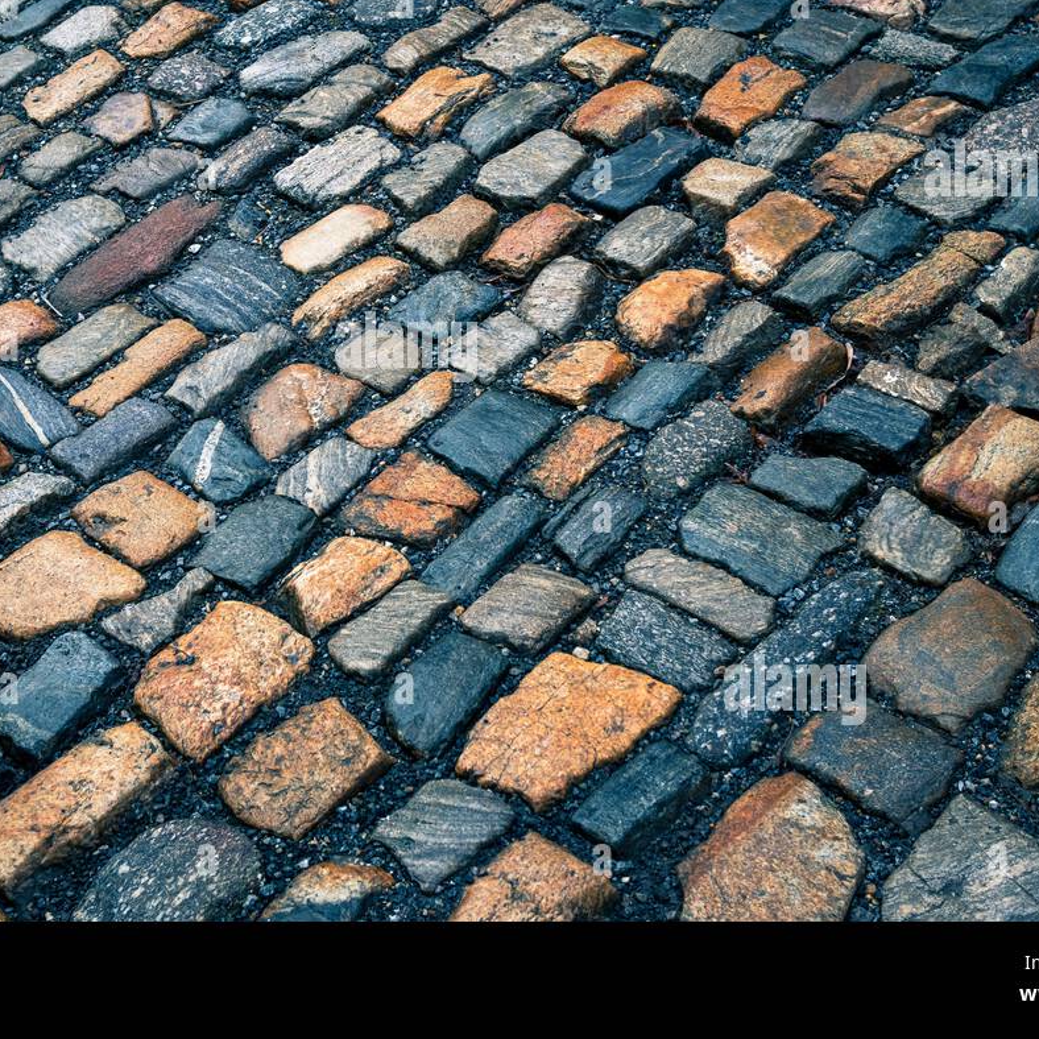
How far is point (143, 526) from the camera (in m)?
2.76
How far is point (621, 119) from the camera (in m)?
3.48
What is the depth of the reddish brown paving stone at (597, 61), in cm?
364.3
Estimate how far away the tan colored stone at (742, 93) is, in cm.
346.5
